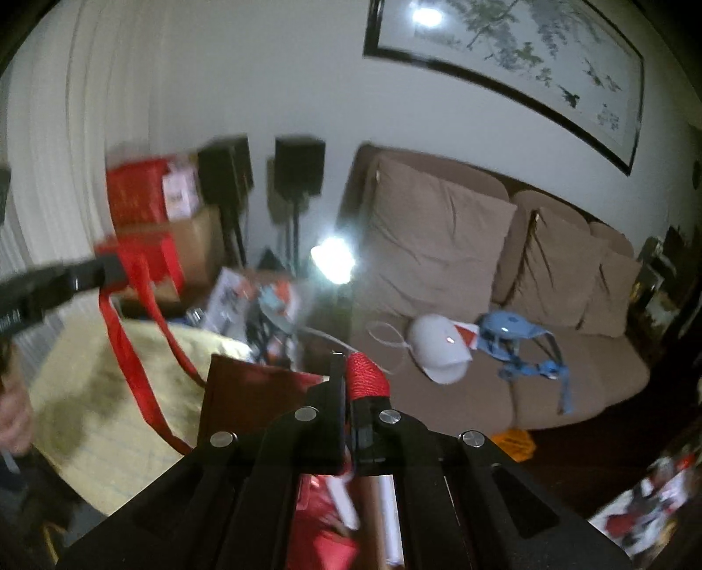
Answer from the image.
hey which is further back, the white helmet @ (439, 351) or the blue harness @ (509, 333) the blue harness
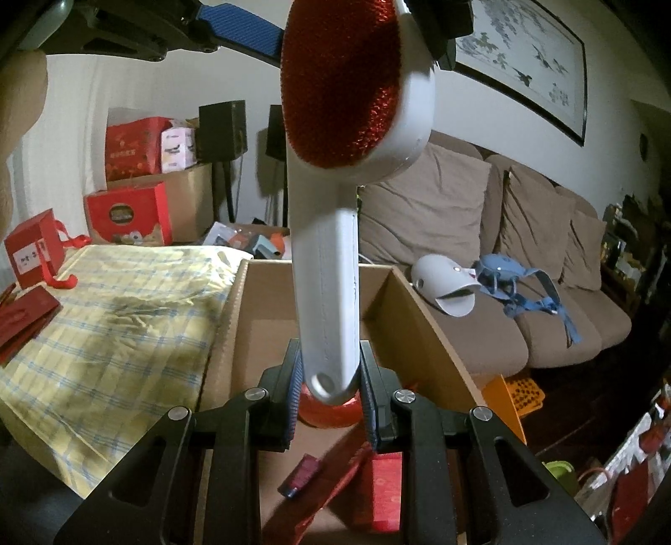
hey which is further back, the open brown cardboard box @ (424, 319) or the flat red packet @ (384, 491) the open brown cardboard box
